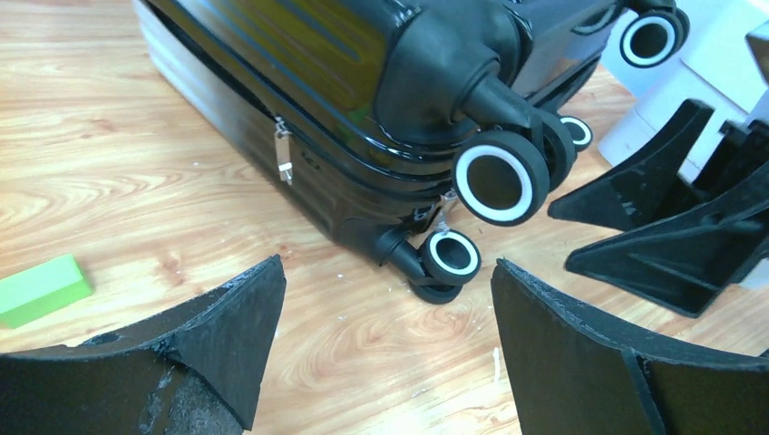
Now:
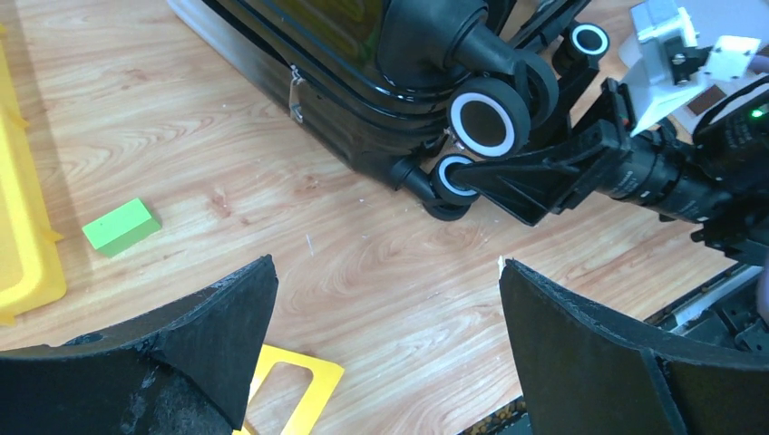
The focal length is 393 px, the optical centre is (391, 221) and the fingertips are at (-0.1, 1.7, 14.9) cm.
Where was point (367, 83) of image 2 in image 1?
[361, 136]
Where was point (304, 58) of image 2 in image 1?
[292, 108]
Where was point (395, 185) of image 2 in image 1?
[380, 259]
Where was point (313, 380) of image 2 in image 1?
out of view
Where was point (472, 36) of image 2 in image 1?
[484, 86]
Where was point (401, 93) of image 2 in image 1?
[398, 148]
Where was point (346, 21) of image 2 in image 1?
[344, 67]
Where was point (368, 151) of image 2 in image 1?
[353, 218]
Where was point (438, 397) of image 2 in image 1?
out of view
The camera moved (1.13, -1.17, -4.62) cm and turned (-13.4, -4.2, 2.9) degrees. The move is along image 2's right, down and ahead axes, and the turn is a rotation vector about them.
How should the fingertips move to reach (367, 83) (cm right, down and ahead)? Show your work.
Same point in image 1: (361, 136)
Lens distortion: small
Corrected for the turn = (361, 136) rotated by (13.4, 4.2, -2.9) degrees = (382, 34)
Parallax in y = 34 − 83 = -49 px
Pixels from centre = 34 − 221 = -187 px
Depth = (focal length × move down − pixels from centre × move ahead) / parallax = (393 × (-1.17) − (-187) × (-4.62)) / (-49) = (-459.81 − 863.94) / (-49) = -1323.75 / (-49) = 27.0 cm
Right of the camera = (x − centre x) × depth / focal length = (367 − 391) × 27.0 / 393 = -1.6 cm
Down from the camera = (y − centre y) × depth / focal length = (83 − 221) × 27.0 / 393 = -9.5 cm
Offset = (right, down, depth) − fingertips = (-1.6, -9.5, 27.0) − (-0.1, 1.7, 14.9) = (-1.5, -11.2, 12.1) cm
Between the fingers? no
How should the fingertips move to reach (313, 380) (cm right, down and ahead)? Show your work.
Same point in image 1: out of view, so can't triangulate
Depth ≈ 32.4 cm
Right of the camera = (x − centre x) × depth / focal length = (313 − 391) × 32.4 / 393 = -6.4 cm
Down from the camera = (y − centre y) × depth / focal length = (380 − 221) × 32.4 / 393 = 13.1 cm
Offset = (right, down, depth) − fingertips = (-6.4, 13.1, 32.4) − (-0.1, 1.7, 14.9) = (-6.3, 11.4, 17.5) cm
Between the fingers? no
